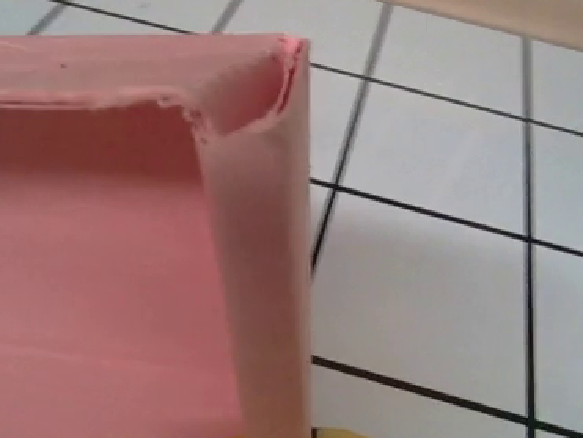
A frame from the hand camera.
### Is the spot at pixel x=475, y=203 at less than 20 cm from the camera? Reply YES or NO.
NO

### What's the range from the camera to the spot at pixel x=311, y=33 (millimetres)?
409 mm or so.

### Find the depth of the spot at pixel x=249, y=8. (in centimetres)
Its depth is about 42.1 cm.

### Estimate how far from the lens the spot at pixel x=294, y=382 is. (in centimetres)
Looks like 5.6 cm.

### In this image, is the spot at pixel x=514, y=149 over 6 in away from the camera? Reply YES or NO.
YES

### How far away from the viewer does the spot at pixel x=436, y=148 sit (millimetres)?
348 mm.

